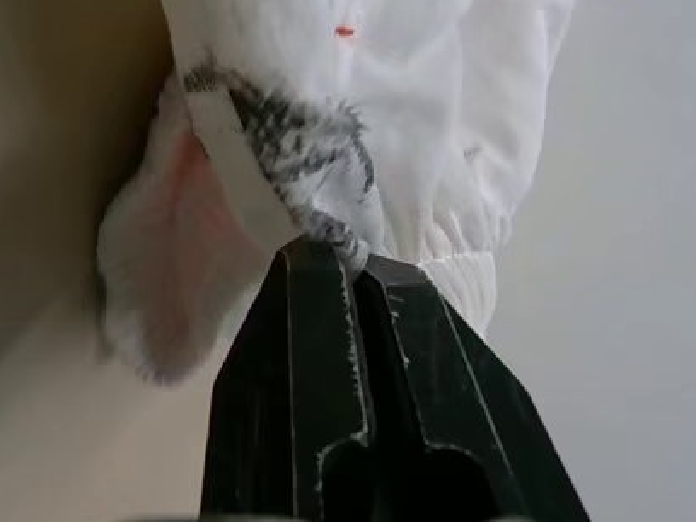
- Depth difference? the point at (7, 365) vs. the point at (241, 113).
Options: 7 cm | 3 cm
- 3 cm
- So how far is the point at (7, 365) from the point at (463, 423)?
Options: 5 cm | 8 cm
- 8 cm
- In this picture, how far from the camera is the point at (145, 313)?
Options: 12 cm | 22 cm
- 12 cm
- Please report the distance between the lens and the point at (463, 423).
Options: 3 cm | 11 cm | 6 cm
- 6 cm
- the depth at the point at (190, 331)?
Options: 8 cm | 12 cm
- 12 cm
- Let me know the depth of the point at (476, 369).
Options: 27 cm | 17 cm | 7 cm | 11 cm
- 7 cm
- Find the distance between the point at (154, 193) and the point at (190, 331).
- 3 cm
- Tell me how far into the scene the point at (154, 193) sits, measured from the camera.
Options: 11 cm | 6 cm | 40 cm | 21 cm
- 11 cm
